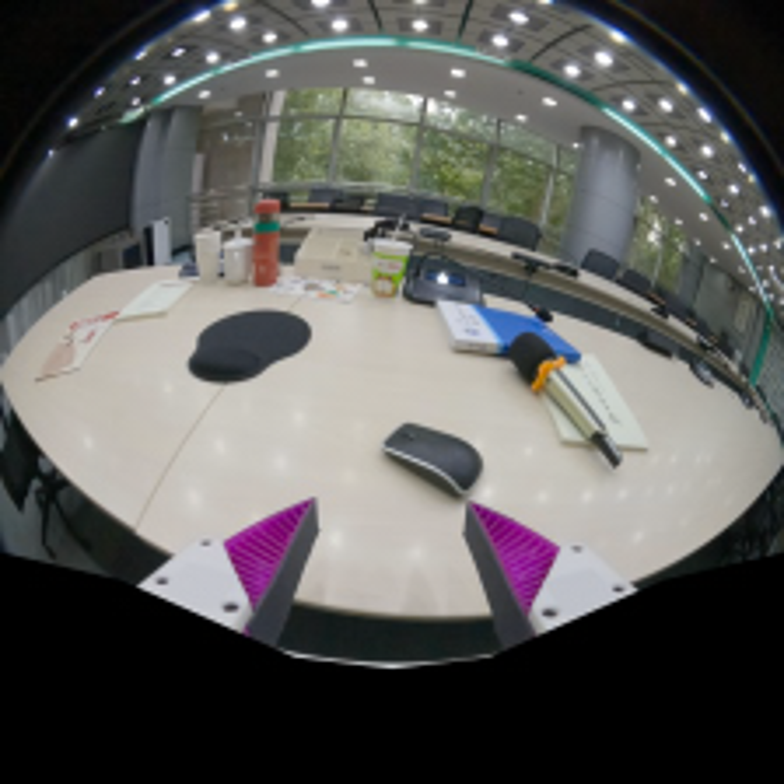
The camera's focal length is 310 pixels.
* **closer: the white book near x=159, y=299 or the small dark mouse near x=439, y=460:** small dark mouse
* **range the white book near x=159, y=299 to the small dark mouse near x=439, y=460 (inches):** 30
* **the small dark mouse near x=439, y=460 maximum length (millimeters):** 97
